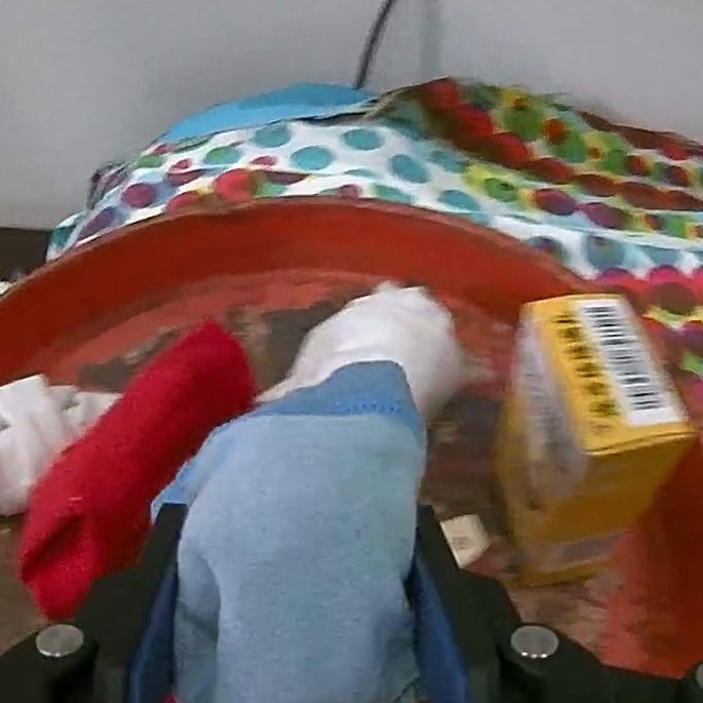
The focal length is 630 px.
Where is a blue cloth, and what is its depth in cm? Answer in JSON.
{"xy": [302, 497], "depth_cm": 9.4}
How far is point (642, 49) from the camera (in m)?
0.334
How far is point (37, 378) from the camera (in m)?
0.232
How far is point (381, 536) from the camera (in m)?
0.095
